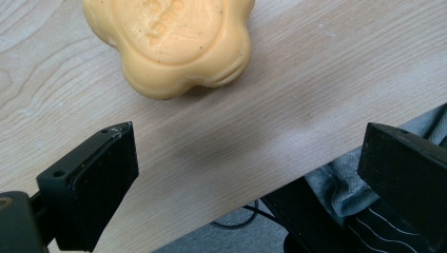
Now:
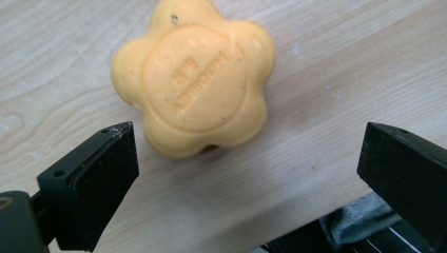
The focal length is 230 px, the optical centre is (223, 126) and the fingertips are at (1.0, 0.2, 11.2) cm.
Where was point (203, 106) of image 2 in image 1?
[179, 35]
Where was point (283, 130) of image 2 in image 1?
[274, 75]
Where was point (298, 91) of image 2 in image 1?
[289, 31]
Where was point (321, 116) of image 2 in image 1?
[314, 58]
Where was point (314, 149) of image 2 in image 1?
[309, 94]
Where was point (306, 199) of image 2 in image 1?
[302, 149]
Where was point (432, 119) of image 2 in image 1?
[439, 56]
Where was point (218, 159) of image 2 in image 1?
[208, 109]
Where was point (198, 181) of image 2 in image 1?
[188, 133]
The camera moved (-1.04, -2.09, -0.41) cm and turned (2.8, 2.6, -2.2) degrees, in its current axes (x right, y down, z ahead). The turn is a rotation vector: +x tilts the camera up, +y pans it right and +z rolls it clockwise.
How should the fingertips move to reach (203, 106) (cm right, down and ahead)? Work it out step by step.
Same point in image 1: (179, 35)
Lens distortion: small
Without the rotation = (179, 35) rotated by (-2.8, -2.6, 2.2) degrees = (172, 45)
Shift in y = 45 - 106 = -61 px
Pixels from centre = 45 - 126 = -81 px
Depth = (focal length * move down - pixels from centre * move ahead) / shift = (230 * (-2.09) - (-81) * (-0.41)) / (-61) = (-480.7 - 33.21) / (-61) = -513.91 / (-61) = 8.4 cm
Right of the camera = (x - centre x) * depth / focal length = (203 - 223) * 8.4 / 230 = -0.7 cm
Down from the camera = (y - centre y) * depth / focal length = (106 - 126) * 8.4 / 230 = -0.7 cm
From the fingertips = (right, down, depth) - fingertips = (-0.7, -0.7, 8.4) - (1.0, 0.2, 11.2) = (-1.7, -0.9, -2.8) cm
Between the fingers? maybe
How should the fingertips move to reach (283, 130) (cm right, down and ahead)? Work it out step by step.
Same point in image 1: (274, 75)
Lens distortion: small
Without the rotation = (274, 75) rotated by (-2.8, -2.6, 2.2) degrees = (264, 89)
Shift in y = 89 - 130 = -41 px
Pixels from centre = 89 - 126 = -37 px
Depth = (focal length * move down - pixels from centre * move ahead) / shift = (230 * (-2.09) - (-37) * (-0.41)) / (-41) = (-480.7 - 15.17) / (-41) = -495.87 / (-41) = 12.1 cm
Right of the camera = (x - centre x) * depth / focal length = (283 - 223) * 12.1 / 230 = 3.2 cm
Down from the camera = (y - centre y) * depth / focal length = (130 - 126) * 12.1 / 230 = 0.2 cm
From the fingertips = (right, down, depth) - fingertips = (3.2, 0.2, 12.1) - (1.0, 0.2, 11.2) = (2.2, 0.0, 0.9) cm
Between the fingers? maybe
